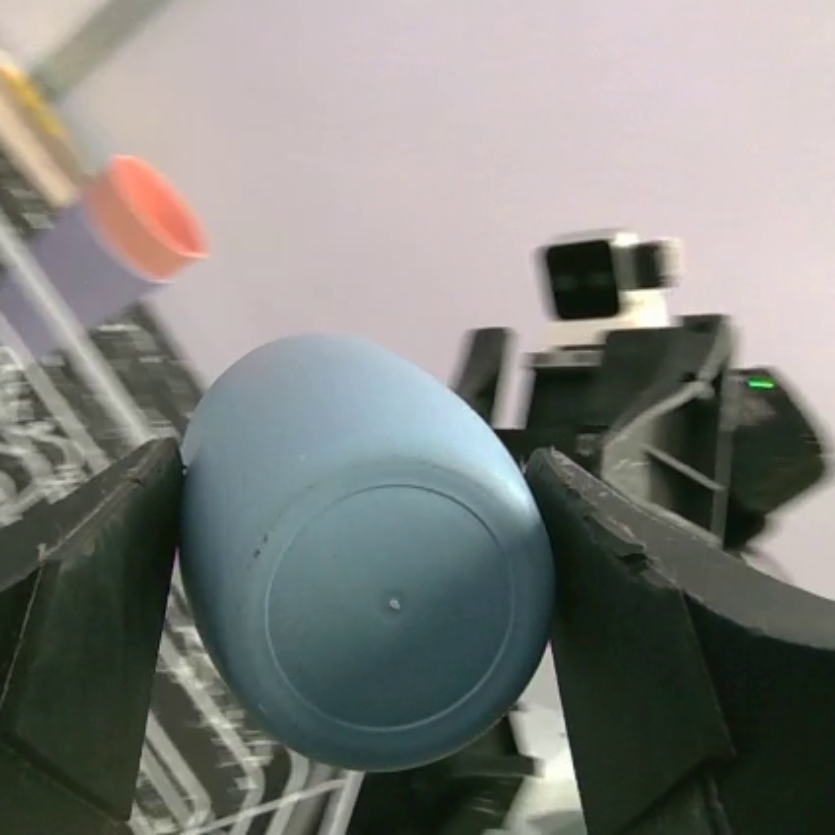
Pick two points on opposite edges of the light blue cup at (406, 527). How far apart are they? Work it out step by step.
Actual size ≈ 5.3 cm
Edge pixels: (197, 619), (523, 477)
Size in pixels = √((523 - 197)² + (619 - 477)²) = 356 px
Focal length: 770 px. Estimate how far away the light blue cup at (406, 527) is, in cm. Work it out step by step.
Depth = focal length × actual size / size in pixels = 770 × 5.3 / 356 = 11.5 cm
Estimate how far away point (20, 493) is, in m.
0.490
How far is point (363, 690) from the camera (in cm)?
11.0
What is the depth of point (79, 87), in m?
0.883
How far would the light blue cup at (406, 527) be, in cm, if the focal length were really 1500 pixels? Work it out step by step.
Depth = focal length × actual size / size in pixels = 1500 × 5.3 / 356 = 22.3 cm
